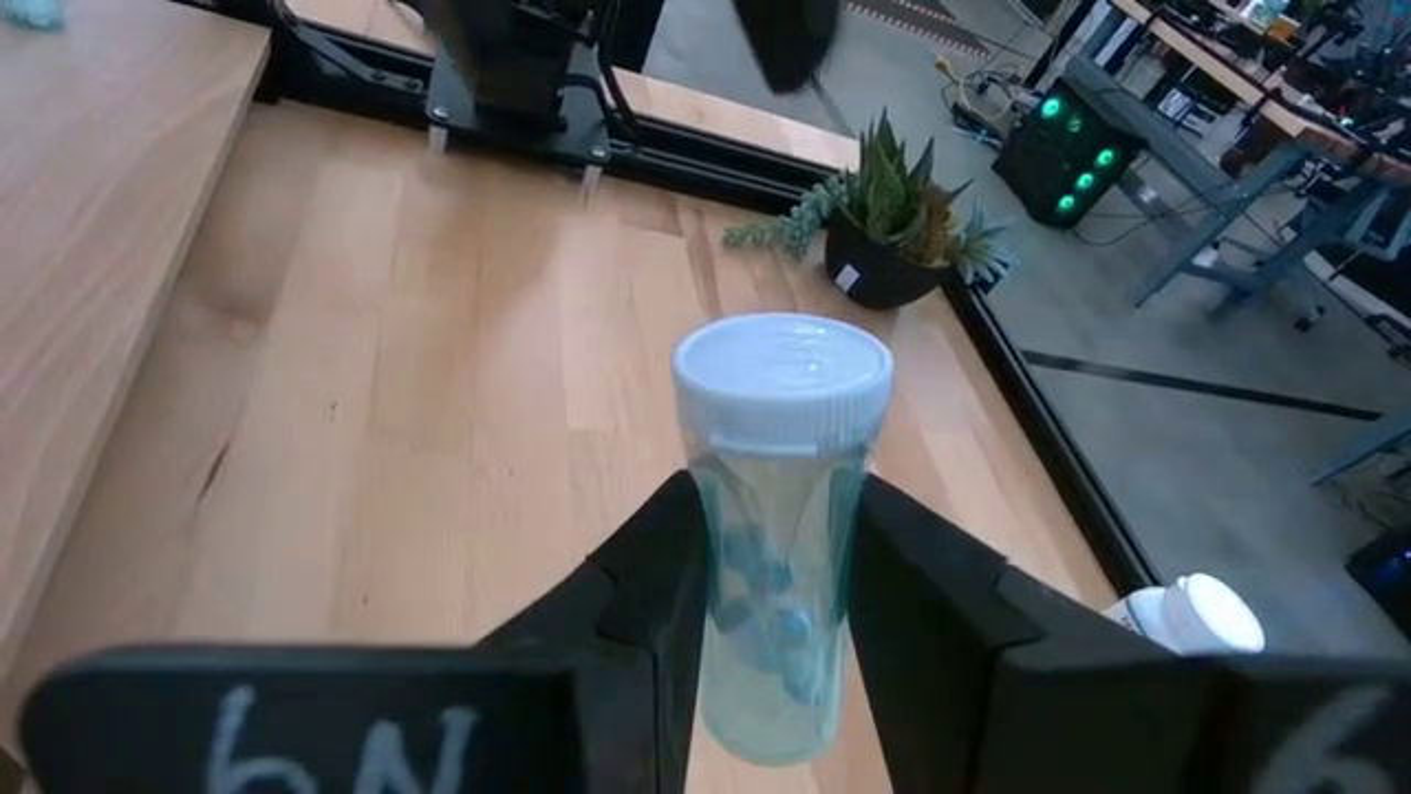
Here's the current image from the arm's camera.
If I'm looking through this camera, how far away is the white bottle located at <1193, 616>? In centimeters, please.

about 32.6 cm

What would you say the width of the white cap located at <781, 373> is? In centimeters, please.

about 2.5 cm

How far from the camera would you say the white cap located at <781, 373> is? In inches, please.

about 3.2 in

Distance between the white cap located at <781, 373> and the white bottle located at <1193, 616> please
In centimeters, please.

about 34.3 cm

